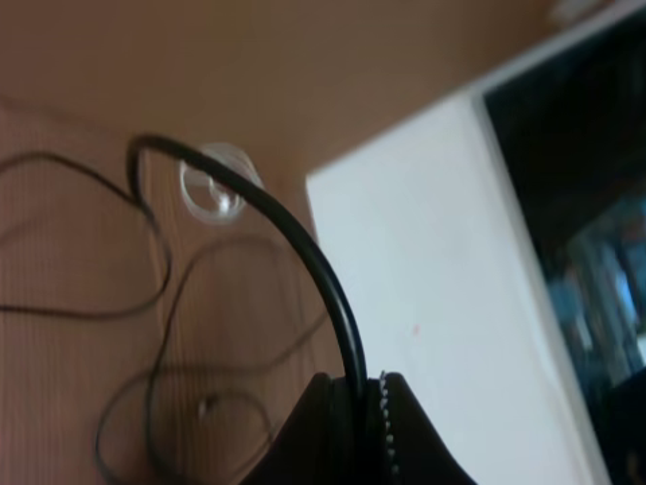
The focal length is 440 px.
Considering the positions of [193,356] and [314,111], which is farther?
[314,111]

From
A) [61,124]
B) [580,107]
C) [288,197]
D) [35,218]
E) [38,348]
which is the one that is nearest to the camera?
[38,348]

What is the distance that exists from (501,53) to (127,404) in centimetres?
68.7

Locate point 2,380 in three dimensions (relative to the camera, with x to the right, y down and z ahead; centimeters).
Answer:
(-31.1, 13.4, 44.9)

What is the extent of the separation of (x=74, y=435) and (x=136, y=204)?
0.294 m

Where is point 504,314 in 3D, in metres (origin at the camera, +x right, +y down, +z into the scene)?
(0.277, 0.110, 0.645)

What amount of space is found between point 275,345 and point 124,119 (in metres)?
0.398

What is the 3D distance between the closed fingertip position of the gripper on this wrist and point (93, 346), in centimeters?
50.8

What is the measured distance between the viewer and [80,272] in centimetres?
53.7

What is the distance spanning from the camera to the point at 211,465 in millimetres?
573

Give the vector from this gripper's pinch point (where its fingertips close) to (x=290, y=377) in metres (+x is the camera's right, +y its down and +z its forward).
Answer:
(-0.059, 0.185, 0.620)

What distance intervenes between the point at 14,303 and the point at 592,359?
2.450 feet

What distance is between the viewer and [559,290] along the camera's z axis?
0.653 metres

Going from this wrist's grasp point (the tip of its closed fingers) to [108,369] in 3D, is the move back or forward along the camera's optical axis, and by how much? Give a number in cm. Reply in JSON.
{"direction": "forward", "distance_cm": 42.8}

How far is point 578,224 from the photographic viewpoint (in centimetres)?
64.4

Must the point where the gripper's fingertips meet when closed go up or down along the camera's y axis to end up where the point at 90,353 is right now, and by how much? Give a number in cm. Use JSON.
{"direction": "down", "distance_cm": 9.2}

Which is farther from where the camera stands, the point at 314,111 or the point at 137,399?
the point at 314,111

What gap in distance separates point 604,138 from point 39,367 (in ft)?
2.611

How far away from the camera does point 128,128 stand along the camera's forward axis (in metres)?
0.635

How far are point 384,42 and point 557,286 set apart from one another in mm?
446

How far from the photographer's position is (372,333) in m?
0.787

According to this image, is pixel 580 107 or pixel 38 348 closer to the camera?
pixel 38 348

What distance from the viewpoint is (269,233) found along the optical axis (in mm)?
796

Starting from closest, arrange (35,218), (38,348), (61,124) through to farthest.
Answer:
(38,348) < (35,218) < (61,124)

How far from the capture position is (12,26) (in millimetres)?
443

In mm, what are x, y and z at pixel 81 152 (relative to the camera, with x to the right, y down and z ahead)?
(-309, -115, 588)

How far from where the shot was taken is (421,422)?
6.9 cm
